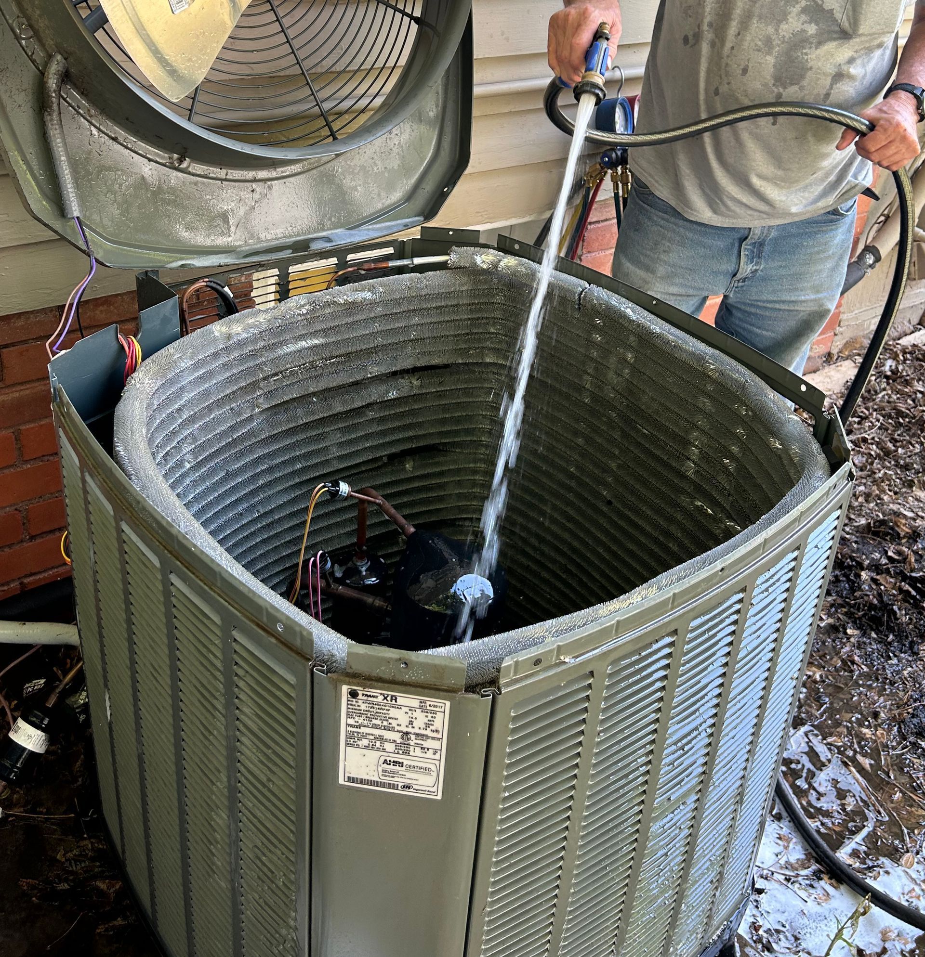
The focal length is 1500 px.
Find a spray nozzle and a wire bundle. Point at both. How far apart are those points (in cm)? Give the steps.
Spray nozzle: pixel (596, 66), depth ≈ 217.3 cm
Wire bundle: pixel (72, 301), depth ≈ 207.3 cm
Offset across the image ≈ 81.4 cm
Depth offset = 217.3 - 207.3 = 10.0 cm
Distance = √(offset across the image² + depth offset²) = √(81.4² + 10.0²) = 82.0 cm
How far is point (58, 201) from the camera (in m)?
2.04
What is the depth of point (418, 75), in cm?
221.4
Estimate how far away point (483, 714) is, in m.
1.59
